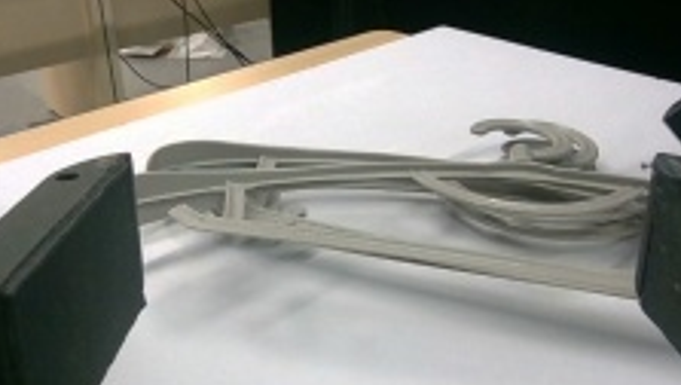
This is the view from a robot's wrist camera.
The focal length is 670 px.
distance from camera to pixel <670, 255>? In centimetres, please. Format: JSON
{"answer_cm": 9.7}
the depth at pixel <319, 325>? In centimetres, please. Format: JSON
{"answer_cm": 31.6}
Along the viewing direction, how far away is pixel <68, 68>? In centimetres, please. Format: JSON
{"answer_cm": 199.7}
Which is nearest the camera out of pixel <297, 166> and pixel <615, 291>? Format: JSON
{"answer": "pixel <615, 291>"}
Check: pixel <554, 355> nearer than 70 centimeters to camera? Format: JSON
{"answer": true}
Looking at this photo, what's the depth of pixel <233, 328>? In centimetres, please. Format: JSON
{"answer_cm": 31.5}
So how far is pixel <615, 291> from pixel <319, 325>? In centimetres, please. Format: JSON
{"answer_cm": 13.6}
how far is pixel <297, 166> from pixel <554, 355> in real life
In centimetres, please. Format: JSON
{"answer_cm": 18.0}
